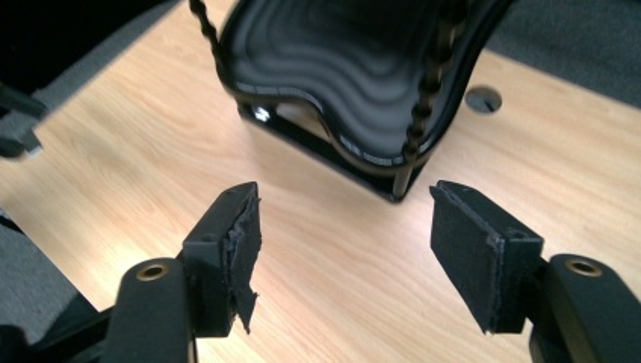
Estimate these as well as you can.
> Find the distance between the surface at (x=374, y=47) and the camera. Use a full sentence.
The picture puts the surface at (x=374, y=47) at a depth of 13.7 inches.
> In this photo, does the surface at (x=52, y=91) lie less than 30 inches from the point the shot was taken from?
no
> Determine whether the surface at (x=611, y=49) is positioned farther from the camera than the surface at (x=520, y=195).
yes
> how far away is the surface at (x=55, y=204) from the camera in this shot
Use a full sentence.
Seen from the camera, the surface at (x=55, y=204) lies at a depth of 18.2 inches.
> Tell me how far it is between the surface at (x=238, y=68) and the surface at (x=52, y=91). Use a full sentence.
The surface at (x=238, y=68) and the surface at (x=52, y=91) are 50.6 inches apart.
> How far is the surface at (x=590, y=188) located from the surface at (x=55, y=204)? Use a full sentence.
The surface at (x=55, y=204) lies at a distance from the surface at (x=590, y=188) of about 27.6 inches.
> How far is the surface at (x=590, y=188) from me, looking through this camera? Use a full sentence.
The picture puts the surface at (x=590, y=188) at a depth of 15.2 inches.
